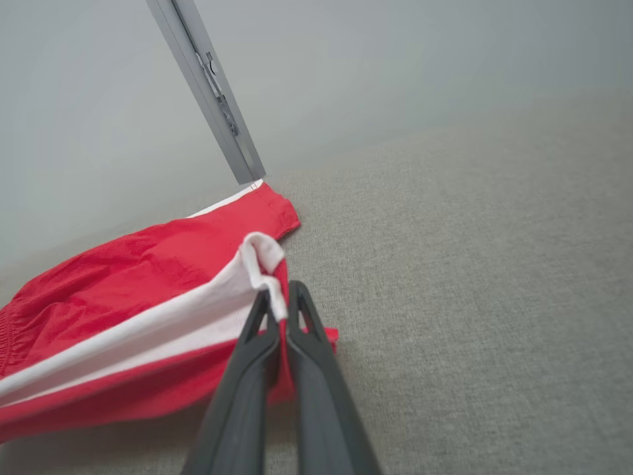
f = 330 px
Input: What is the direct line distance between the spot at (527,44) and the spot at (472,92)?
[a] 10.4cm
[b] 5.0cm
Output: [a]
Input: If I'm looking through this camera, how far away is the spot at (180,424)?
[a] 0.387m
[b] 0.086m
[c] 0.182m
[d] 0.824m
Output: [c]
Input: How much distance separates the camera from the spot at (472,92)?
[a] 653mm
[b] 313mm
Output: [a]
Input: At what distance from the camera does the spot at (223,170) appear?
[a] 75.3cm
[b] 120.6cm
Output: [a]
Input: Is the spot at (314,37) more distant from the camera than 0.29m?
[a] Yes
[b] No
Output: [a]
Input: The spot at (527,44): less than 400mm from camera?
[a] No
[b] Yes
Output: [a]
